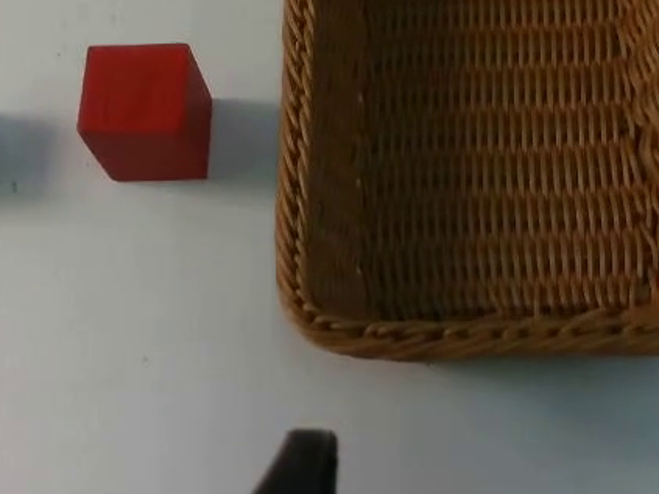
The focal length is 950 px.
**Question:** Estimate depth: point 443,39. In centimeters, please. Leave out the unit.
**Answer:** 49.8

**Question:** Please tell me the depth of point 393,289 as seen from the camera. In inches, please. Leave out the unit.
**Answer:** 17.5

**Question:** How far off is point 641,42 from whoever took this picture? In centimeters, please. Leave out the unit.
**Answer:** 47.0

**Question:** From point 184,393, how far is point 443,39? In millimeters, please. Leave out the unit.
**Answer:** 225

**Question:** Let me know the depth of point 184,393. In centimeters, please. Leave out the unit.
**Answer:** 44.5

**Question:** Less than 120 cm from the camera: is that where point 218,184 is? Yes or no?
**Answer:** yes

